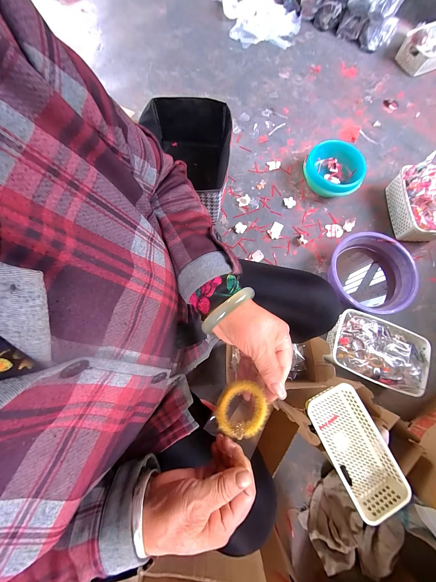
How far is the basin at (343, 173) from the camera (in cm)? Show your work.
Opposite edges: (302, 168), (366, 168)
Physical size ≈ 26.6 cm
Size in the image = 366 - 302 = 64 px
Focal length ≈ 210 px
Distance = focal length * physical size / size in the image = 210 * 26.6 / 64 = 87.3 cm
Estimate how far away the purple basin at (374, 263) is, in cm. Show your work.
Opposite edges: (327, 273), (418, 273)
Physical size ≈ 33.5 cm
Size in the image = 418 - 327 = 91 px
Distance = focal length * physical size / size in the image = 210 * 33.5 / 91 = 77.3 cm
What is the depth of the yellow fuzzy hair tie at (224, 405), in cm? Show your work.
Opposite edges: (240, 380), (240, 440)
Physical size ≈ 6.7 cm
Size in the image = 440 - 380 = 60 px
Distance = focal length * physical size / size in the image = 210 * 6.7 / 60 = 23.4 cm
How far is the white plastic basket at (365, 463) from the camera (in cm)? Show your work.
Opposite edges: (324, 390), (393, 515)
Physical size ≈ 34.4 cm
Size in the image = sqrt((393 - 324)^2 + (515 - 390)^2) = 143 px
Distance = focal length * physical size / size in the image = 210 * 34.4 / 143 = 50.5 cm
